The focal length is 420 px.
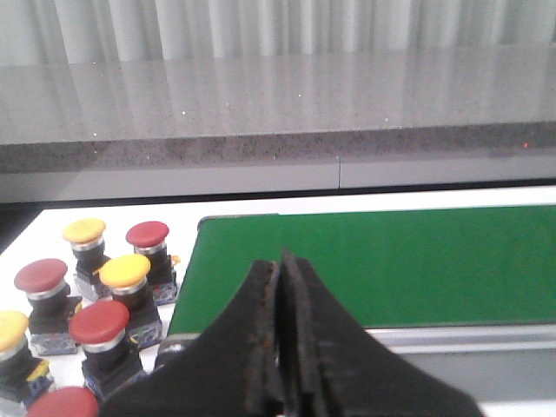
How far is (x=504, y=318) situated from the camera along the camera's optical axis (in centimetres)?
28.1

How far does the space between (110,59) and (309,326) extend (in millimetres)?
1079

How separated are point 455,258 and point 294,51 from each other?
0.802 m

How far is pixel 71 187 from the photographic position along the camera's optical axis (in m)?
0.590

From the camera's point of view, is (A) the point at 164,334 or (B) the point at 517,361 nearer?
(B) the point at 517,361

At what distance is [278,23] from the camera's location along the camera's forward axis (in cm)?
98.8

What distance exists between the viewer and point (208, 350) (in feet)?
0.235

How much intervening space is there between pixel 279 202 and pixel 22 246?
319 mm

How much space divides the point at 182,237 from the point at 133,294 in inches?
7.01

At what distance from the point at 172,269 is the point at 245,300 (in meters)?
0.337

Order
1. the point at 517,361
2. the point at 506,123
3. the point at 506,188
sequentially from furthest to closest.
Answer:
the point at 506,188 → the point at 506,123 → the point at 517,361

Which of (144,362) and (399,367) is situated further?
(144,362)

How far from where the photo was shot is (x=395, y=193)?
59.6cm

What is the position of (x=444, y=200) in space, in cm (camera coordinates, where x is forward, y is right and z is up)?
(57.2, 22.1, -1.5)

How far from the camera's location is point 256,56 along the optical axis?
104.1 centimetres

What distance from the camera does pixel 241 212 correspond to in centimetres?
56.6

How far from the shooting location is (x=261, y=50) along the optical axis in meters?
1.026

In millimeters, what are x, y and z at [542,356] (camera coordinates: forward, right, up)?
(288, 177, -112)

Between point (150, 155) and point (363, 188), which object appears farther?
point (363, 188)

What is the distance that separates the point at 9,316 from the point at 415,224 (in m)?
0.328

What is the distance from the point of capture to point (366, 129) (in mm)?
552

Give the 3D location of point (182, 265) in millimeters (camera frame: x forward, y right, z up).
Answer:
(466, -106, -83)

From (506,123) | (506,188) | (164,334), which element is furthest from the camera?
(506,188)
